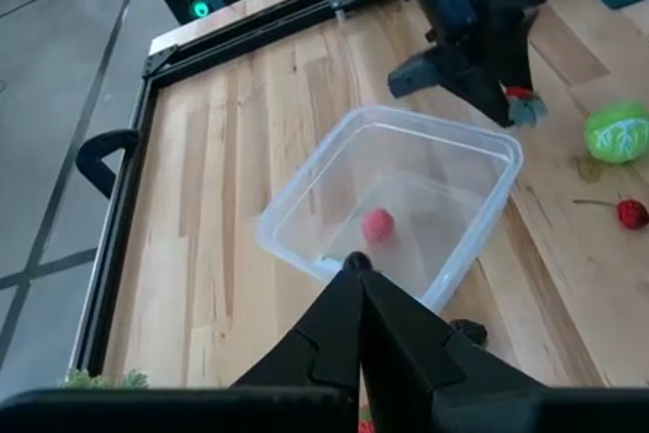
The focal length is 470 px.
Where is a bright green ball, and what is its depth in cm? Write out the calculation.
Position in the image: (619, 126)
Endpoints: (611, 105), (629, 159)
Size in the image = √((629 − 611)² + (159 − 105)²) = 57 px
Actual size ≈ 4.4 cm
Distance from the camera = focal length × actual size ÷ size in the image = 470 × 4.4 ÷ 57 = 36.3 cm
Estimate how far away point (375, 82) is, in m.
0.56
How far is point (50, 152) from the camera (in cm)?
262.5
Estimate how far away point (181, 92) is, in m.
0.71
